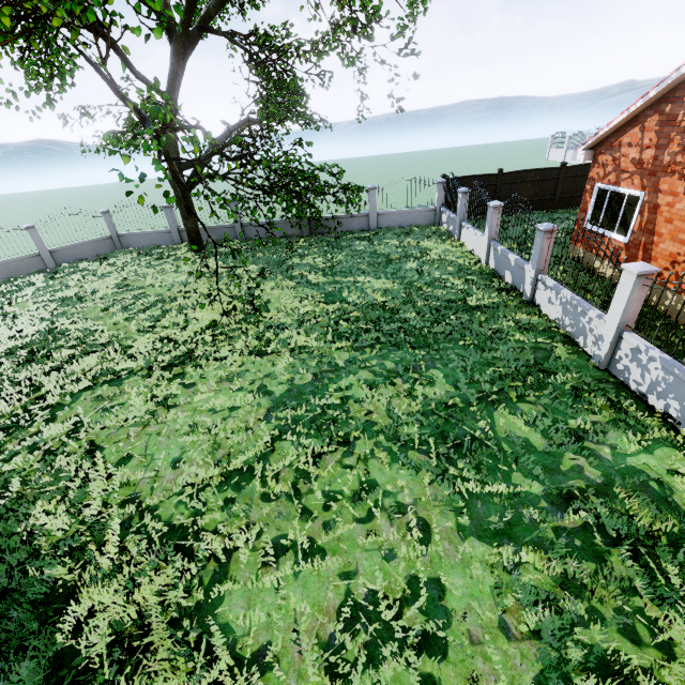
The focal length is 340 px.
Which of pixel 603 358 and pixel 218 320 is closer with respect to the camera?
pixel 603 358

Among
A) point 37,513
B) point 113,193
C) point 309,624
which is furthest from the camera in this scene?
point 113,193

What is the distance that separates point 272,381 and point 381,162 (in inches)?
2255

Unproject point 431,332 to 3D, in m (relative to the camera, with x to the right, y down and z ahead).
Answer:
(2.52, -0.29, 9.66)

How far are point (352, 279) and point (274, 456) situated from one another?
330 inches

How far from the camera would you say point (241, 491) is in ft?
19.0

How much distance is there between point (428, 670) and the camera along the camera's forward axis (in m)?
3.75

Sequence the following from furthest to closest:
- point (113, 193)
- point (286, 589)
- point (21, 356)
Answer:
point (113, 193), point (21, 356), point (286, 589)

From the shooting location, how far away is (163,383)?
8.55m

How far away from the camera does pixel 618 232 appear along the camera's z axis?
10.5 metres

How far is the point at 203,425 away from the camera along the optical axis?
24.0 feet

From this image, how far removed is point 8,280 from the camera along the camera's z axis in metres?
17.0

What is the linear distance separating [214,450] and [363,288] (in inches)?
314

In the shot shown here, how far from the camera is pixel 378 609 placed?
4.25m

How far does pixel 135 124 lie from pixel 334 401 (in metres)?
20.8

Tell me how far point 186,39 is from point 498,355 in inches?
677

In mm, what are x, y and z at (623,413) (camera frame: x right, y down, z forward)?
(5313, 1346, 6477)

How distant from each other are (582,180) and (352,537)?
71.7ft

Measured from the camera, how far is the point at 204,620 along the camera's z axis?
14.6 ft

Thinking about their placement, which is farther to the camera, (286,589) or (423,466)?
(423,466)

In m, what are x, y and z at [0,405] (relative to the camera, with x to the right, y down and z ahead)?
(-7.96, 1.46, 7.98)

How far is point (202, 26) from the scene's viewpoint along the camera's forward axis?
14.4 meters

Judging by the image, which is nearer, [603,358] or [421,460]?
[421,460]
